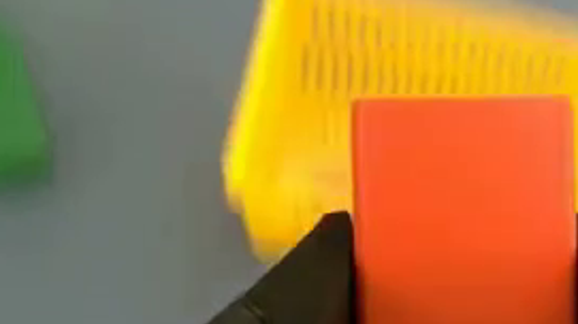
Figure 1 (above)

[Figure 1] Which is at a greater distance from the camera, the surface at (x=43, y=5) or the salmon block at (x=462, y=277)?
The surface at (x=43, y=5)

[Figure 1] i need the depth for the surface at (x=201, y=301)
About 25.4 cm

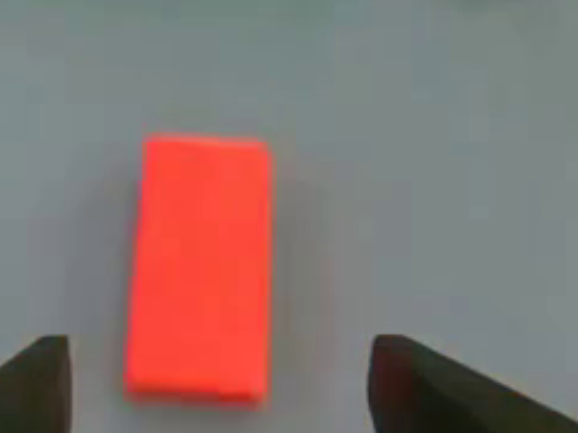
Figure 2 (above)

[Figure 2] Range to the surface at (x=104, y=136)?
About 19.8 cm

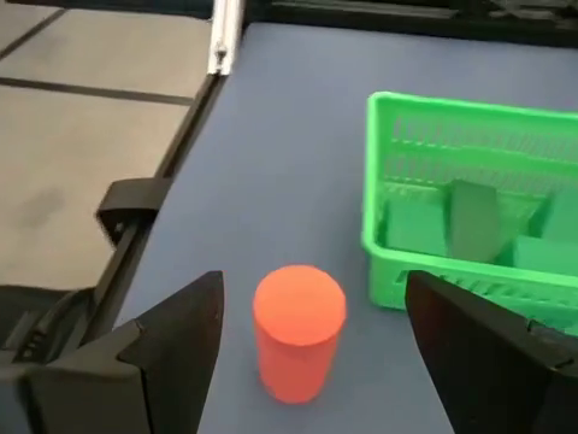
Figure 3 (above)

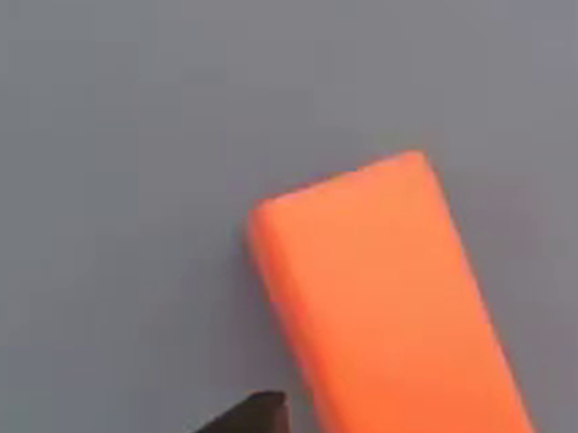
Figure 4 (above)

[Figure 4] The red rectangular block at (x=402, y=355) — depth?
About 14.0 cm

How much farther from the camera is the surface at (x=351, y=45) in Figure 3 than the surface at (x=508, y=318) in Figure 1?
28.7 cm

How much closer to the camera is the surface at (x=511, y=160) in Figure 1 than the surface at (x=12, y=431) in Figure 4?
7.1 cm

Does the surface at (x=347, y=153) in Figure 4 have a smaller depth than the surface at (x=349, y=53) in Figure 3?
Yes

